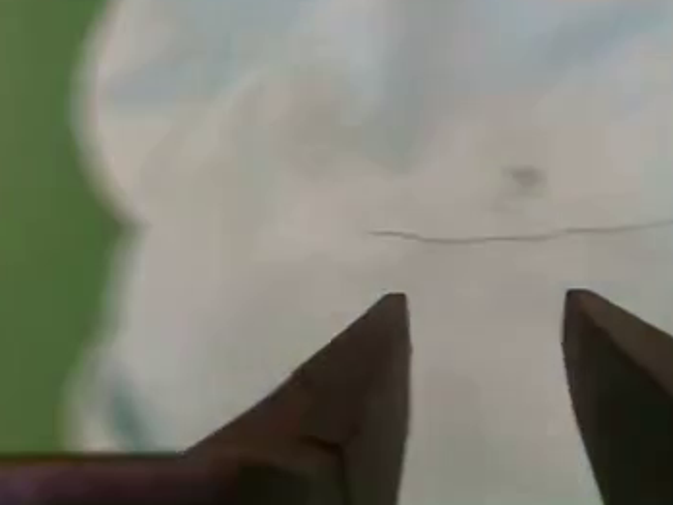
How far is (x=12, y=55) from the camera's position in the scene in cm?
22.2

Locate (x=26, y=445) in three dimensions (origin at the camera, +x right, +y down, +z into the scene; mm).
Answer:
(-85, 53, 188)

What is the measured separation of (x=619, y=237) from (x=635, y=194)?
0.058 ft

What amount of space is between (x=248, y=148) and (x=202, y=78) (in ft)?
0.101

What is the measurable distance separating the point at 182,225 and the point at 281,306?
0.134ft

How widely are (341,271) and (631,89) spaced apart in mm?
128

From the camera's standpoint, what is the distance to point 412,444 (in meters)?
0.186

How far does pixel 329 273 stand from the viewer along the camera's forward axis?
20.1 cm

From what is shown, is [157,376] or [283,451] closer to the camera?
[283,451]

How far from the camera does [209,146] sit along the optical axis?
213 mm

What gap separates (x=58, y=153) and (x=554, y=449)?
0.594 feet

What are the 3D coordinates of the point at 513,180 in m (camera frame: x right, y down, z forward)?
(0.061, -0.025, 0.209)

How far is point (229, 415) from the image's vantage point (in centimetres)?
19.0

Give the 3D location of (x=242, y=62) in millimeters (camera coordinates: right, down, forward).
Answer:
(-32, -66, 221)

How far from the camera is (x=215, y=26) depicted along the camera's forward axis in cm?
22.5

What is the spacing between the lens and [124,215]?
0.677 ft

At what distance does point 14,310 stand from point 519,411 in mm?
153

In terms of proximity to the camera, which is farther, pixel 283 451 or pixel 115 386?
pixel 115 386

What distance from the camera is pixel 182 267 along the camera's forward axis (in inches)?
7.95

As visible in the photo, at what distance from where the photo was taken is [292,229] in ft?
0.672
